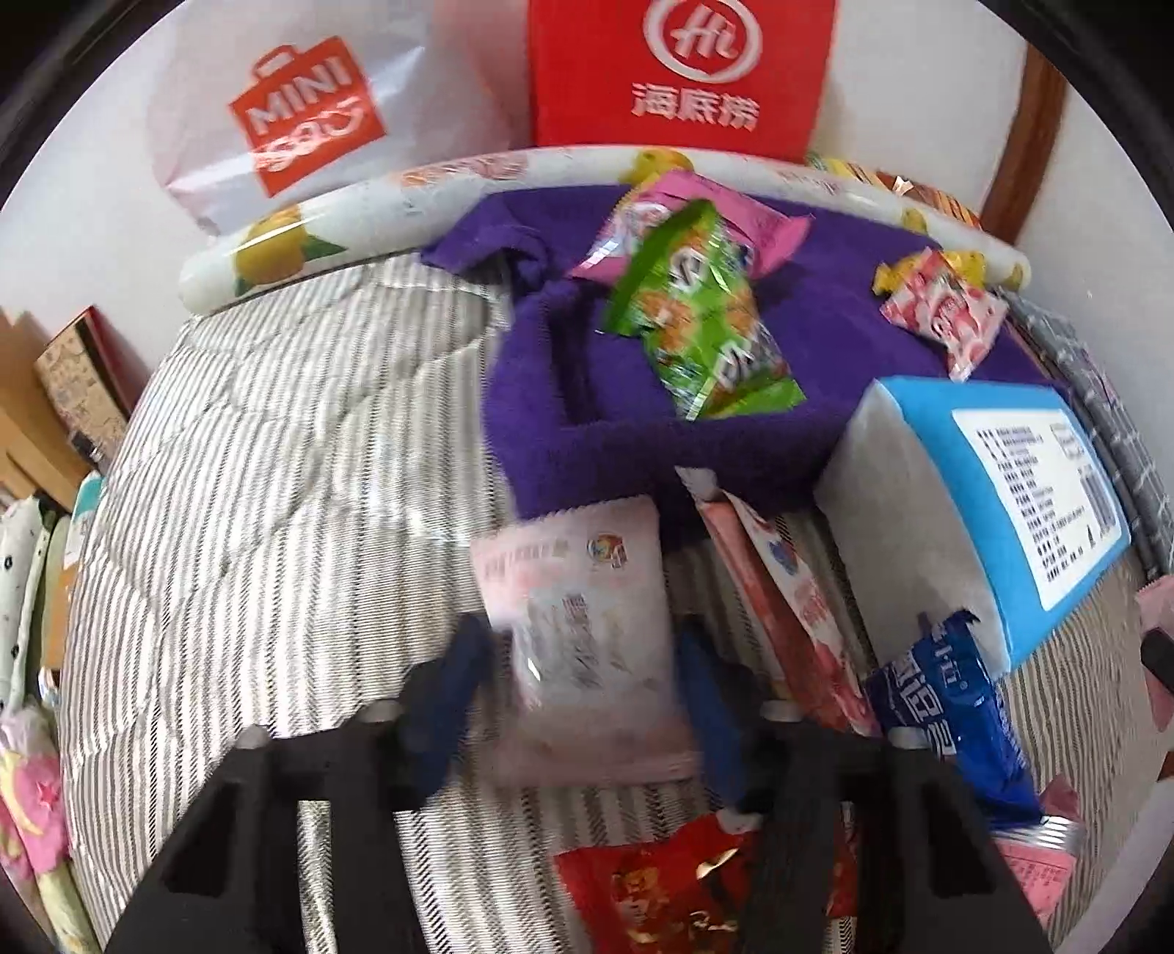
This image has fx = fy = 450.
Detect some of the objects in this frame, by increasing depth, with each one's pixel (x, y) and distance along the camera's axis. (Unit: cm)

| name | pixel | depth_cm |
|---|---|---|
| red and white packet | [808, 663] | 8.8 |
| pink snack bag | [580, 594] | 10.9 |
| green snack bag | [686, 290] | 13.4 |
| white patterned roll | [369, 219] | 20.6 |
| purple towel | [802, 277] | 23.1 |

